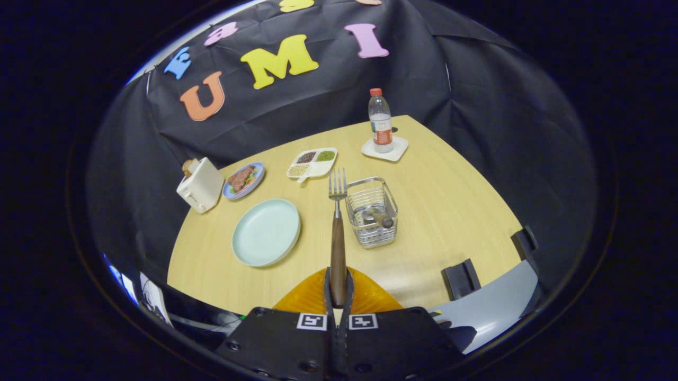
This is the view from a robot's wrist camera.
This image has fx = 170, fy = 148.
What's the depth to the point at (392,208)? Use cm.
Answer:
roughly 25.9 centimeters
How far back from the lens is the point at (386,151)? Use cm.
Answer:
roughly 49.3 centimeters
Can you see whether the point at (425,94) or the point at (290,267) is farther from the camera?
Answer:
the point at (425,94)
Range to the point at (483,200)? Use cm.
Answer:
roughly 29.4 centimeters
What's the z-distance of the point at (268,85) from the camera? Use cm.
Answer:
roughly 63.9 centimeters
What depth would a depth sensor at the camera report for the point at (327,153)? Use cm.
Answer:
roughly 57.6 centimeters
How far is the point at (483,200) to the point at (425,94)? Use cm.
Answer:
roughly 77.6 centimeters
